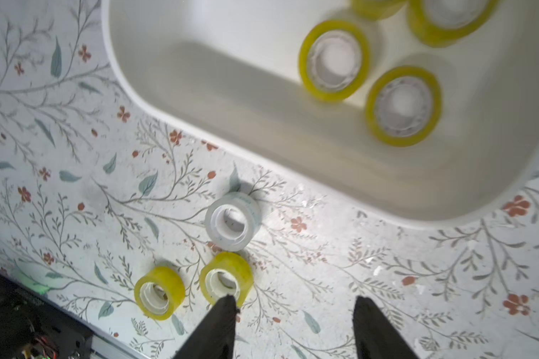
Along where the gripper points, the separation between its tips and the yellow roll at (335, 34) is 119 mm.
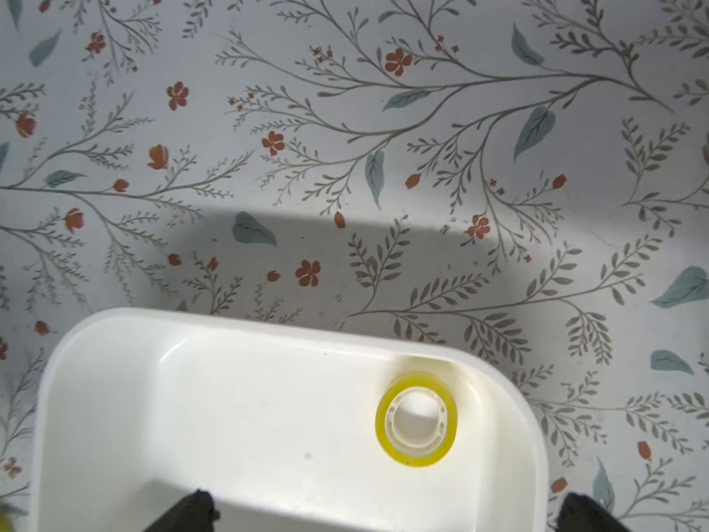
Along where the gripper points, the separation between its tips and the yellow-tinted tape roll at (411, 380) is 104 mm.
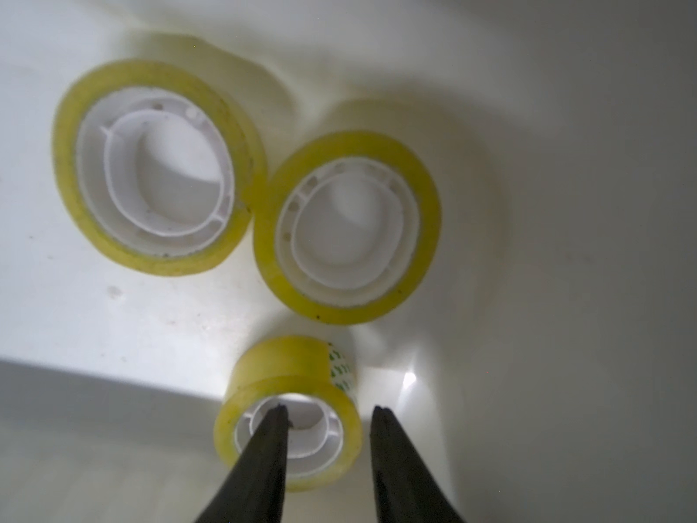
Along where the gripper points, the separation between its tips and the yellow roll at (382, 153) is 8 mm.
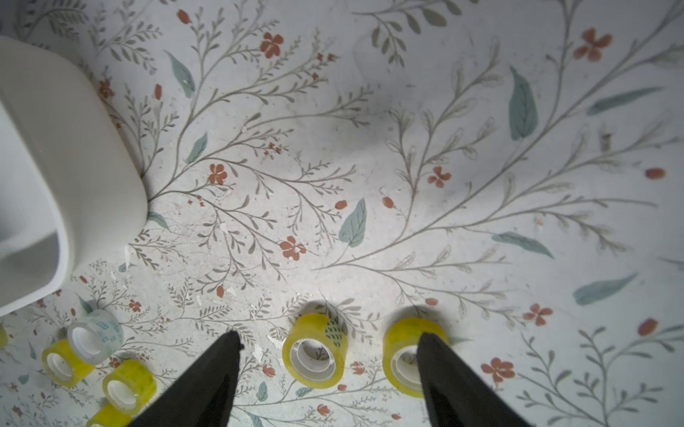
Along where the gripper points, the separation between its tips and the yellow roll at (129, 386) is 76 mm.
